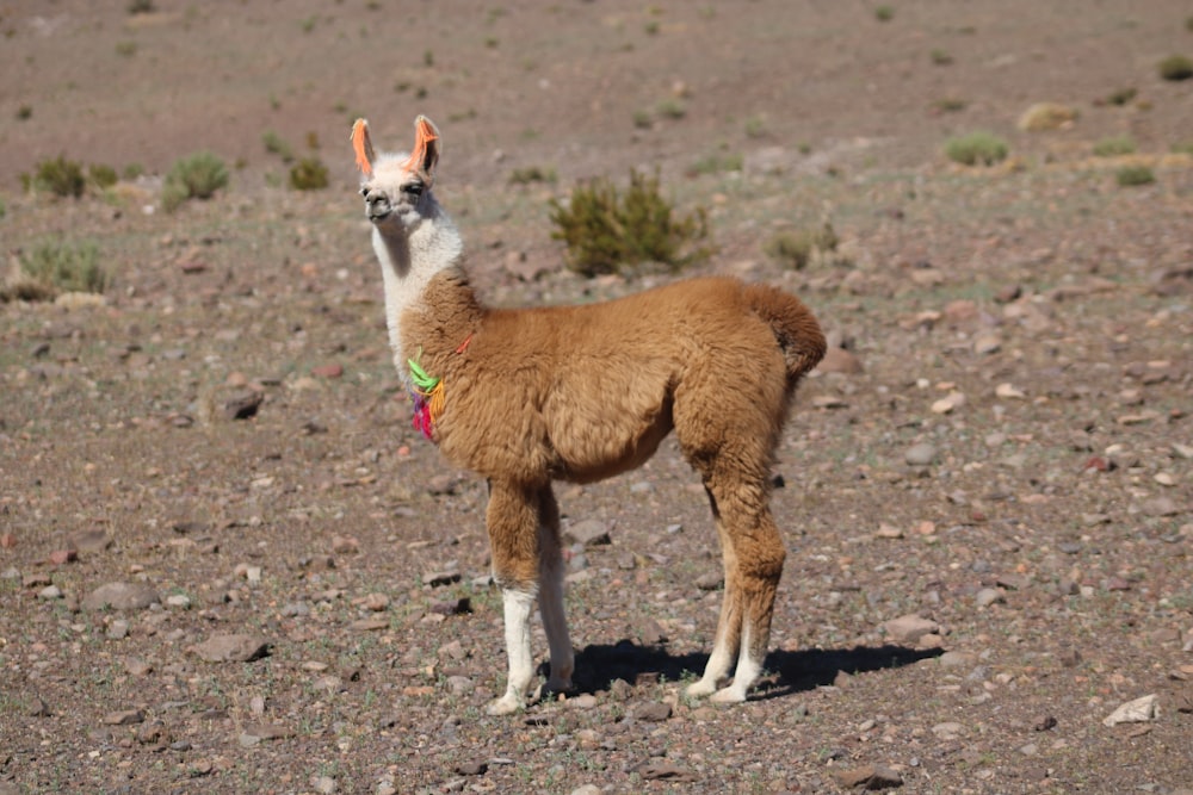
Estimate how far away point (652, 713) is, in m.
6.625
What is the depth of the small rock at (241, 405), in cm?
1182.0
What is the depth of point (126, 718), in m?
6.672
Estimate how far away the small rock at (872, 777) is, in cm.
573.0
